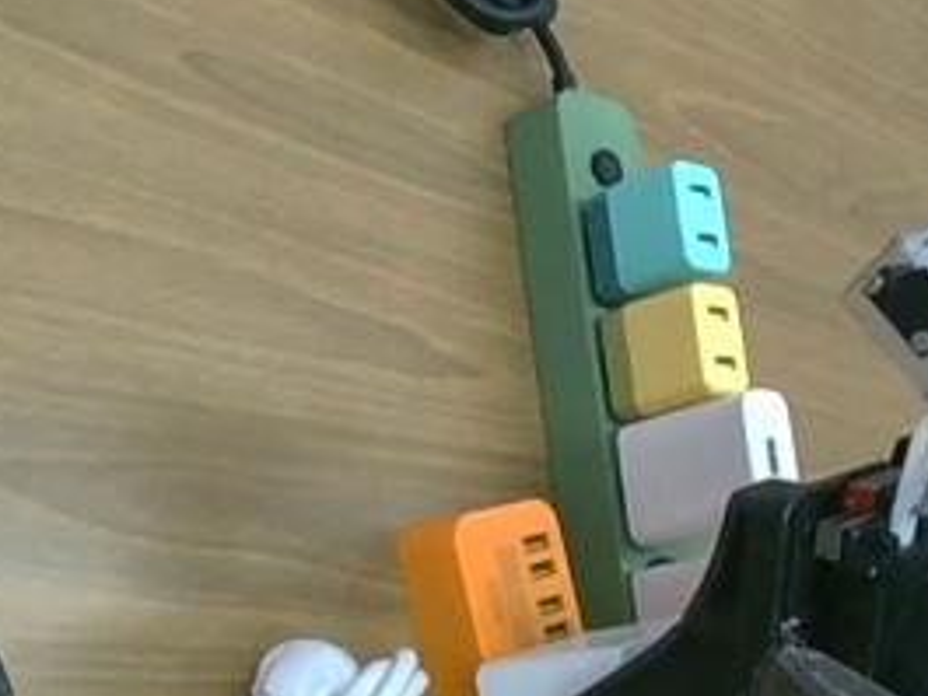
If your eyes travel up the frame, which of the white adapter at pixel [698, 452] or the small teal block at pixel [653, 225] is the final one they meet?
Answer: the small teal block
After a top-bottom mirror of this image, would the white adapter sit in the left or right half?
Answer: right
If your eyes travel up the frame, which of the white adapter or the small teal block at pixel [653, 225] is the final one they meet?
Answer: the small teal block
